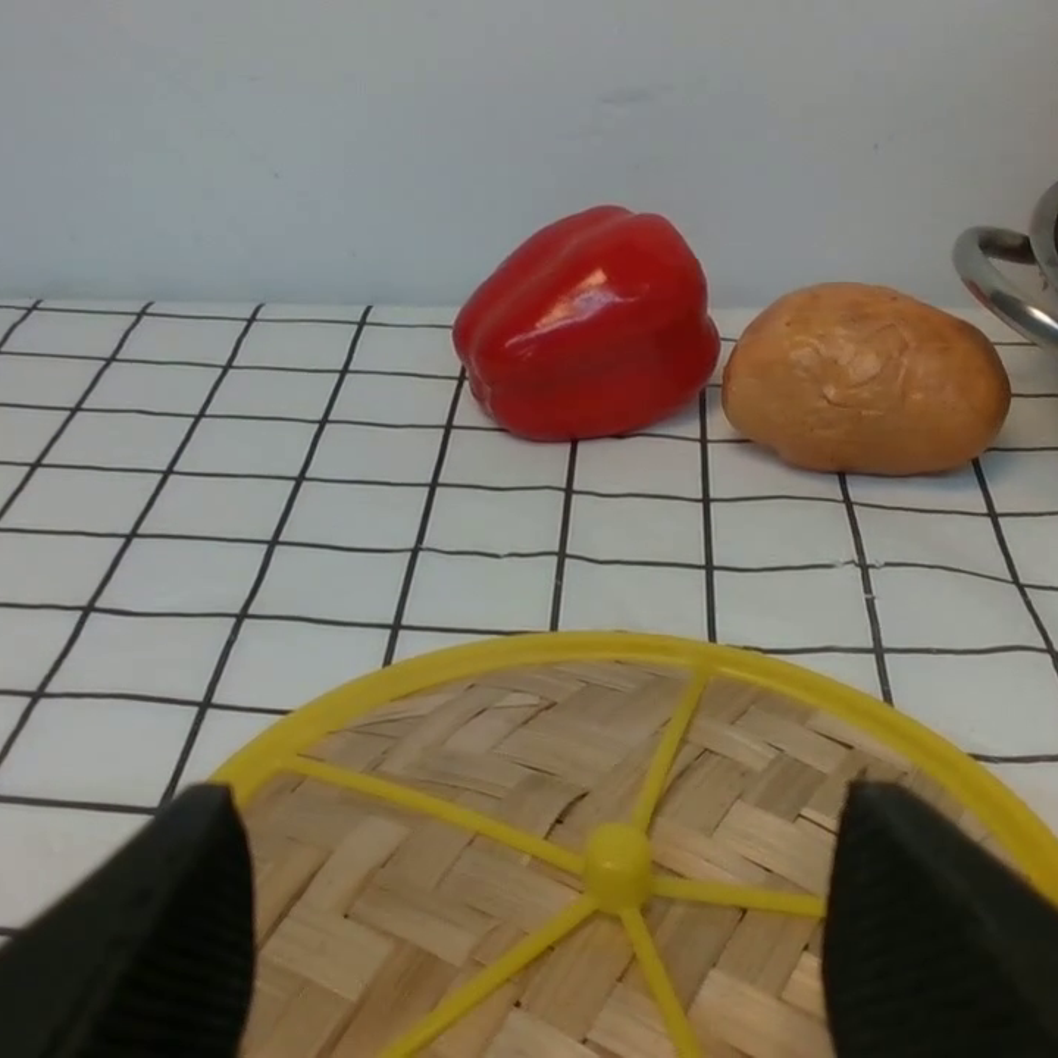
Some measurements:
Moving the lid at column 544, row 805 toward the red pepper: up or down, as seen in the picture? up
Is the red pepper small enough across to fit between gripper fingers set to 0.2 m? yes
